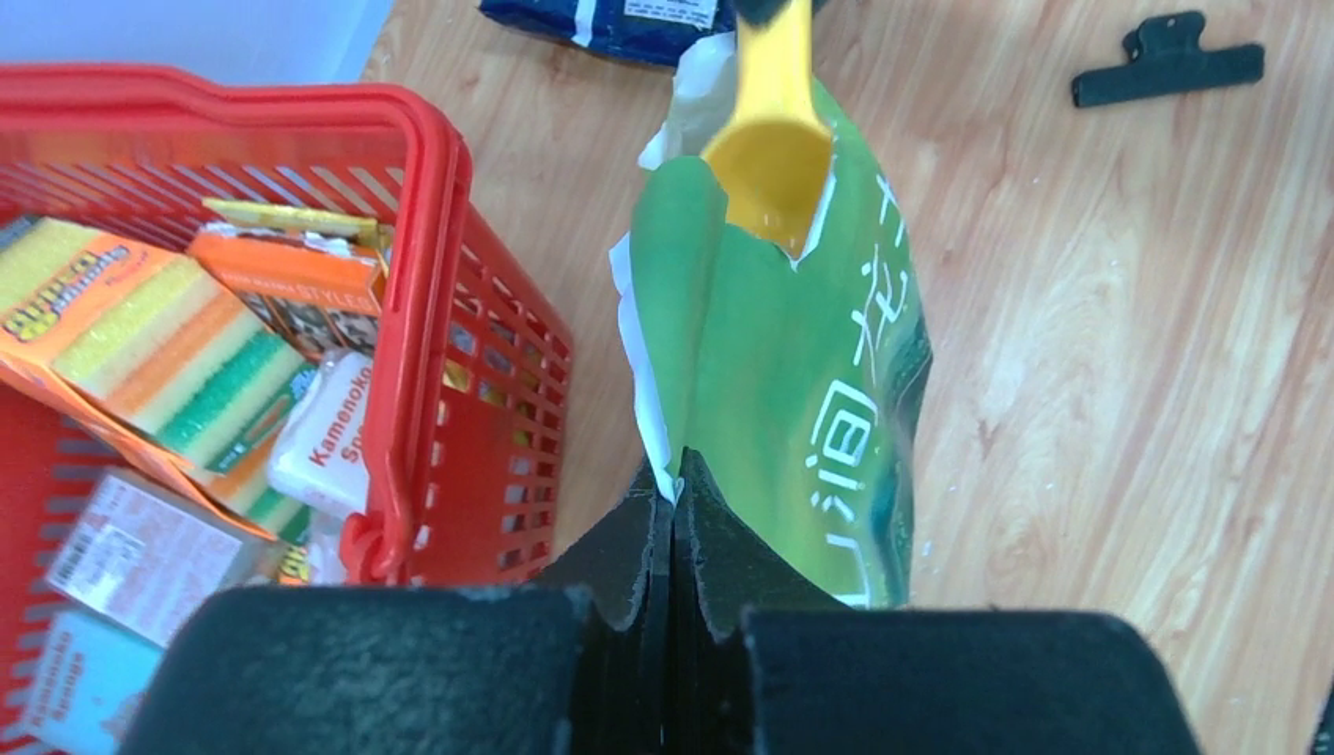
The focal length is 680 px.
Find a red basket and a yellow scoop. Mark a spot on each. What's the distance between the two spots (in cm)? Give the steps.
Red basket: pixel (131, 140), depth ≈ 25.0 cm
Yellow scoop: pixel (771, 150), depth ≈ 20.5 cm
Difference across the image ≈ 23.3 cm
Depth difference = 25.0 - 20.5 = 4.5 cm
Distance = sqrt(difference across the image^2 + depth difference^2) = sqrt(23.3^2 + 4.5^2) = 23.7 cm
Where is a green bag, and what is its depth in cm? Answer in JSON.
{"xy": [776, 345], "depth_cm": 17.1}
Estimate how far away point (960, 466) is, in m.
0.40
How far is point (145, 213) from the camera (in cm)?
32.2
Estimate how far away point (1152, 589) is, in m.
0.38
